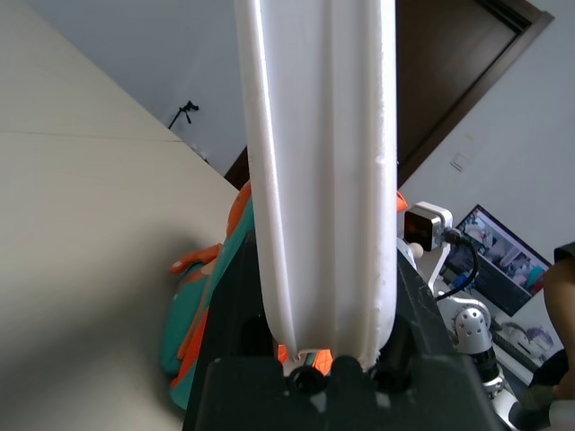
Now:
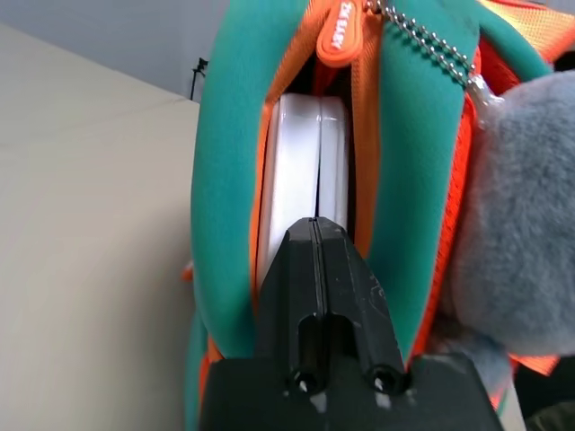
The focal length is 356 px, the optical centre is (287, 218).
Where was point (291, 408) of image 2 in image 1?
on the gripper
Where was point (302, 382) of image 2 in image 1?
on the gripper
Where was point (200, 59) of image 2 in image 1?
[189, 102]
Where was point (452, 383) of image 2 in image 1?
on the gripper
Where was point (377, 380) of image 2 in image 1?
on the gripper
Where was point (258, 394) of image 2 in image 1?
on the gripper
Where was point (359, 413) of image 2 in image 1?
on the gripper
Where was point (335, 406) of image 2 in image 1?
on the gripper
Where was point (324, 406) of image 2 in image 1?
on the gripper
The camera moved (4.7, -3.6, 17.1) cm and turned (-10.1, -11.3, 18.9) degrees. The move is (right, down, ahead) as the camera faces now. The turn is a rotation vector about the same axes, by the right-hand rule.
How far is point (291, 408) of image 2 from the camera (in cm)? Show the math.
In image 1: it moves with the camera, so can't triangulate
Depth ≈ 5.7 cm
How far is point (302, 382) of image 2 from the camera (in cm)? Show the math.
In image 1: it moves with the camera, so can't triangulate
Depth ≈ 6.4 cm
